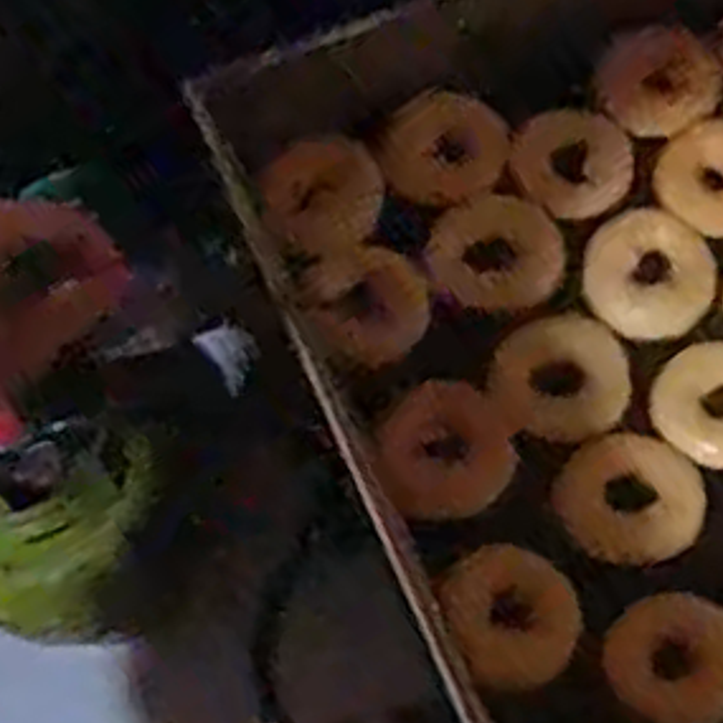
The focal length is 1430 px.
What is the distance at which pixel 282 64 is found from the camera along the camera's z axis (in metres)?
1.034

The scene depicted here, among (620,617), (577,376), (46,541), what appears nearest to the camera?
(620,617)

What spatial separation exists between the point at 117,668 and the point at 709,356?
0.907m

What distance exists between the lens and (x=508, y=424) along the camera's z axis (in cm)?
94.5

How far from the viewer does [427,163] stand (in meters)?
1.034

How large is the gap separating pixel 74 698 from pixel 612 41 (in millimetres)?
962

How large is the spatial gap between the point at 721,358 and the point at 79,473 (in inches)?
28.77

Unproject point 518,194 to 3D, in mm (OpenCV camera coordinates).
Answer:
(111, -117, 1023)

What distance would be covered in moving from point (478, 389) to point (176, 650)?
78.1cm

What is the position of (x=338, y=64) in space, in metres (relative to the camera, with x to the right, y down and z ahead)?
(-0.016, -0.209, 1.045)

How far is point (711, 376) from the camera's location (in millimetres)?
936

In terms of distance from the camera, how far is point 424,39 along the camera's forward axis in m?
1.056

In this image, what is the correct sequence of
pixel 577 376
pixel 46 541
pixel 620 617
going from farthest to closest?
pixel 46 541, pixel 577 376, pixel 620 617

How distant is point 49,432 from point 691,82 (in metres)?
0.717

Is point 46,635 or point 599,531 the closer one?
point 599,531

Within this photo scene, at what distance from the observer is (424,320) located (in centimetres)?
99.2

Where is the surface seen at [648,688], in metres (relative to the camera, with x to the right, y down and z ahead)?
(0.174, 0.198, 0.846)

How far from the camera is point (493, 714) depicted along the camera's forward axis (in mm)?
868

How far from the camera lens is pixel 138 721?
162.3 centimetres

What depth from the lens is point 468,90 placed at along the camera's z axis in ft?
3.510

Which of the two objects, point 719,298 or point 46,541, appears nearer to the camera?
point 719,298

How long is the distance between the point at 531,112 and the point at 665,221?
0.482ft
